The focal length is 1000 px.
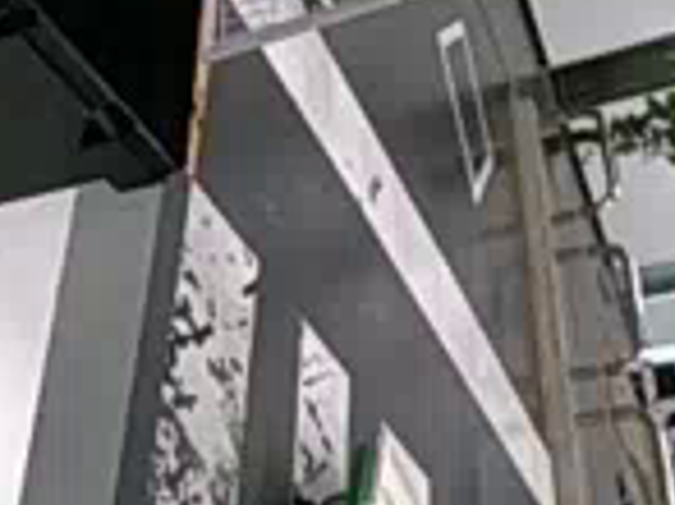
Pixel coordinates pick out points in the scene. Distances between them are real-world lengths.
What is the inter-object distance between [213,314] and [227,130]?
2.115ft

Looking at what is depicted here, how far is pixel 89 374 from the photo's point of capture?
204.4 centimetres

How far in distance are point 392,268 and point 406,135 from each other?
1.016 m

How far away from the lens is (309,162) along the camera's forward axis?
3630 millimetres

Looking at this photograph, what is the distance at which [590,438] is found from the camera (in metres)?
8.132

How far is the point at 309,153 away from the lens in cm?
364.9

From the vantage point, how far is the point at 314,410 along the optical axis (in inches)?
123.49

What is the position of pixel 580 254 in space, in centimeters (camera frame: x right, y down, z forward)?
(217.0, 3.3, 934.8)

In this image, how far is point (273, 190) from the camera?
3.237m

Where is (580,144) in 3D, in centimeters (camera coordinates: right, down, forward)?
(236.8, -105.6, 1025.6)

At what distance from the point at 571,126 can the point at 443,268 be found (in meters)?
5.620

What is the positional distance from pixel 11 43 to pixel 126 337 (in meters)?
1.771

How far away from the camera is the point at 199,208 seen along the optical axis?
268.9cm

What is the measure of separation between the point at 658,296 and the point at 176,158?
12.024 m

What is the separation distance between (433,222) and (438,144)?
68.2 centimetres

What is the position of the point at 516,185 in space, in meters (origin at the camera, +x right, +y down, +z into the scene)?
(1.394, -0.521, 8.180)

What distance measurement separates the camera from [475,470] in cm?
498.0

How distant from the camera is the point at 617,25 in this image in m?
10.400
